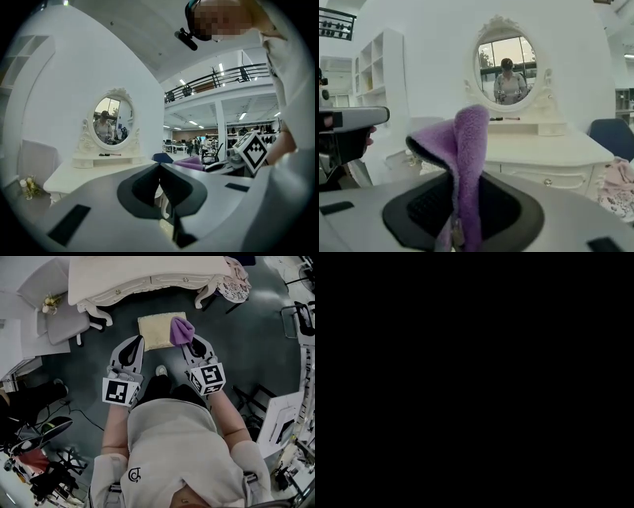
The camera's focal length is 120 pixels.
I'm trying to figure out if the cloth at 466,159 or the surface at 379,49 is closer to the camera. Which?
The cloth at 466,159
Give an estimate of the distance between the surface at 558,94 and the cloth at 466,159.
0.826 m
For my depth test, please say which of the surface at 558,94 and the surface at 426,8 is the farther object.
The surface at 426,8
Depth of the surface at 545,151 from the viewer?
0.512 m
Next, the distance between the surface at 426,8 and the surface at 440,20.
0.311 m
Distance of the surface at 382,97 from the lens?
1.201 m
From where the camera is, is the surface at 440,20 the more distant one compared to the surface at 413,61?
No
